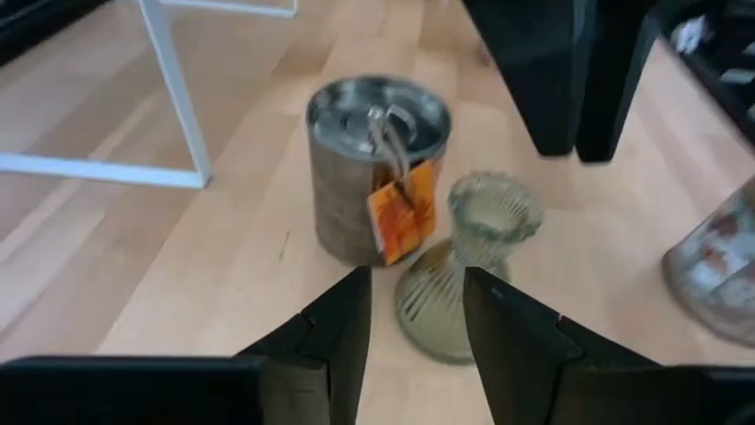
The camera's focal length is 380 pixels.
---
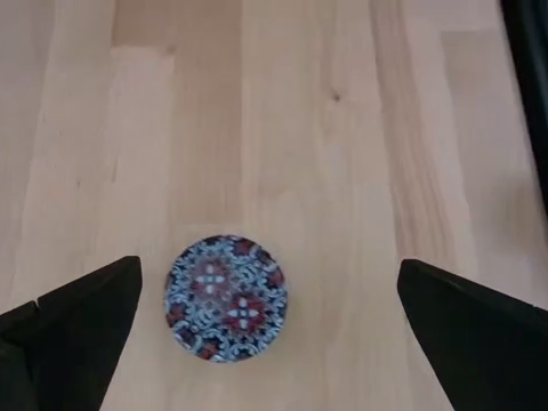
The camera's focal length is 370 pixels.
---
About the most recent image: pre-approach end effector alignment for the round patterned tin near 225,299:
0.6 inches left and 1.9 inches down
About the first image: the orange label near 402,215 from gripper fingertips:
3.3 inches
